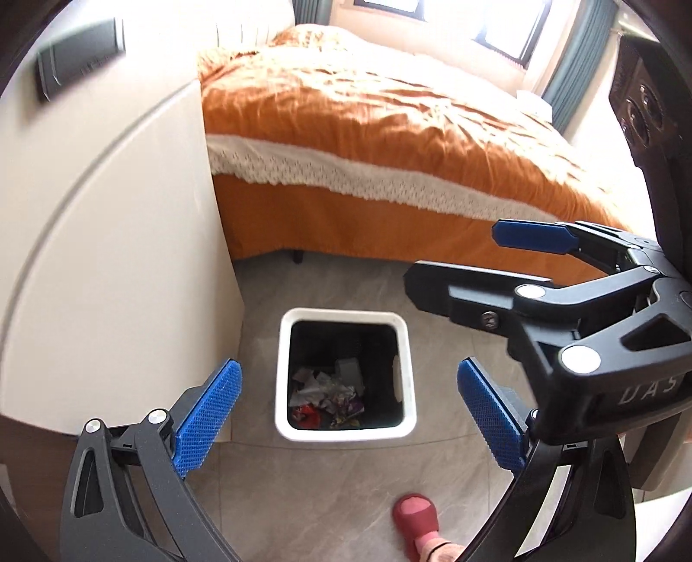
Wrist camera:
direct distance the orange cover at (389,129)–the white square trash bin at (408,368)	424 millimetres
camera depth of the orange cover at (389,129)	426 millimetres
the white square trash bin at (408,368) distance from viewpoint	407 millimetres
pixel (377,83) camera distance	545 millimetres
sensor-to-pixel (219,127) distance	372 millimetres
